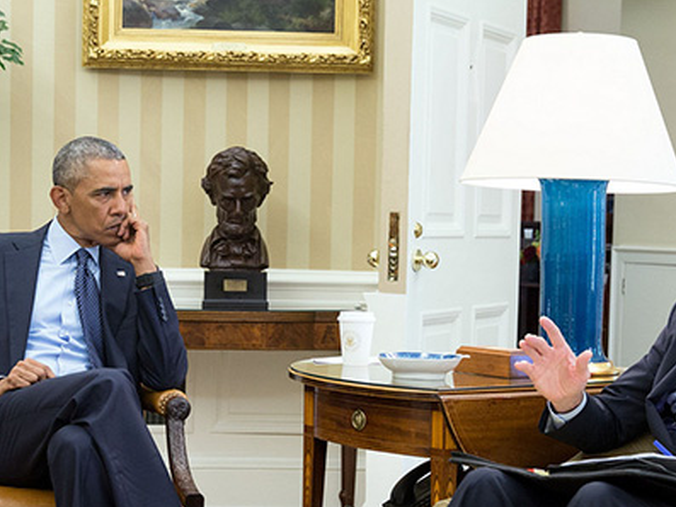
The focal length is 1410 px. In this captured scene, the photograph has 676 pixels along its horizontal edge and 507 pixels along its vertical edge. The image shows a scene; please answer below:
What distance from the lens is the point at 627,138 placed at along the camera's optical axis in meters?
3.36

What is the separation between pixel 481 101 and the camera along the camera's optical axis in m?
4.83

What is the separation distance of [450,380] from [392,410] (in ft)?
0.62

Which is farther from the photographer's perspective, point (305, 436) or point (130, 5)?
point (130, 5)

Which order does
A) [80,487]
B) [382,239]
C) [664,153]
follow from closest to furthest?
[80,487] → [664,153] → [382,239]

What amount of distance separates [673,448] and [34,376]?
4.61 feet

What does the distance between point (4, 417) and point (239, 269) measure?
5.86 ft

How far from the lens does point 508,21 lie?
4996mm

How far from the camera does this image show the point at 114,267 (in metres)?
3.49

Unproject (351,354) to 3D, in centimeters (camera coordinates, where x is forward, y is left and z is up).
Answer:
(346, -3, -25)

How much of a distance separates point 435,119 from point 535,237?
389cm

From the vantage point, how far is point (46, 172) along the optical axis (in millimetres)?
4994

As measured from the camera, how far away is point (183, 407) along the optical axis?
3293 mm

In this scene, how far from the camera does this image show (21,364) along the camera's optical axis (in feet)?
10.5

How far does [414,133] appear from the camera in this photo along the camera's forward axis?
4353 millimetres

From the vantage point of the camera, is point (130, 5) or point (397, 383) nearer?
point (397, 383)

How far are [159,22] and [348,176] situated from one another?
879 millimetres

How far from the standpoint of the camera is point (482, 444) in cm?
308

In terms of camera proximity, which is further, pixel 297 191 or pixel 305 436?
pixel 297 191

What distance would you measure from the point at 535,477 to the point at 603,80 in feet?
3.89

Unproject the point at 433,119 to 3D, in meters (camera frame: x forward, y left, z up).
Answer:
(4.53, -0.30, 0.42)

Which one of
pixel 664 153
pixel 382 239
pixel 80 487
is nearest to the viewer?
pixel 80 487

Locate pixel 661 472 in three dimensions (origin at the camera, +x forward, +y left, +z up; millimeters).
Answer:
(2442, -551, -374)
